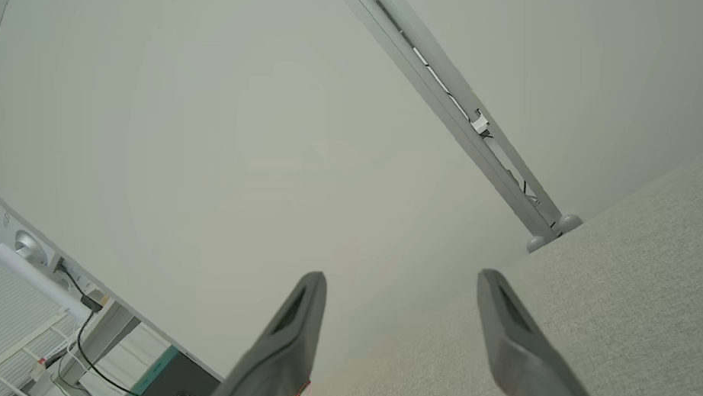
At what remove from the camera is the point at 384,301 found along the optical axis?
2.676 ft

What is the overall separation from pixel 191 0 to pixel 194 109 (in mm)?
188

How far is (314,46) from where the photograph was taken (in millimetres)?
650

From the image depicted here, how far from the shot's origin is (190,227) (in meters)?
0.89

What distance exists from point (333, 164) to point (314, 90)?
0.14 m

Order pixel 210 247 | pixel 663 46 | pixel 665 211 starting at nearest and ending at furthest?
1. pixel 665 211
2. pixel 663 46
3. pixel 210 247

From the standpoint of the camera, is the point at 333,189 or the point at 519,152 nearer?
the point at 519,152

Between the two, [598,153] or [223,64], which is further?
[223,64]

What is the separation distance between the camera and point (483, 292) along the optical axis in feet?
0.32

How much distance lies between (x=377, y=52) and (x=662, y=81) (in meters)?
0.44

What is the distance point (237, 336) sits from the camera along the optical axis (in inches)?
39.24

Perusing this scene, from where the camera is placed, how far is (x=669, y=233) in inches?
10.72

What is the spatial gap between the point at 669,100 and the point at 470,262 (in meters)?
0.42

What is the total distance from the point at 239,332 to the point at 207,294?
0.422 ft

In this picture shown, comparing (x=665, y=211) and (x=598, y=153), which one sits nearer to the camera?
(x=665, y=211)

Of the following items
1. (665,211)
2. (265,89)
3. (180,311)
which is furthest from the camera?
(180,311)

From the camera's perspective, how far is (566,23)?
52.6cm

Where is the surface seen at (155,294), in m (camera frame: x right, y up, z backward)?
(-0.498, -0.250, -1.013)

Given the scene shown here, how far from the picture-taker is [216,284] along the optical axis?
93.9 centimetres

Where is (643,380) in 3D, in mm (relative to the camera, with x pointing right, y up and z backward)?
(170, -107, -195)

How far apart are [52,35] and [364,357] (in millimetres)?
841

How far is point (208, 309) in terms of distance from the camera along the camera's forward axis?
0.98 metres

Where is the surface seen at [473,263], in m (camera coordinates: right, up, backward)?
(0.238, -0.129, -0.714)
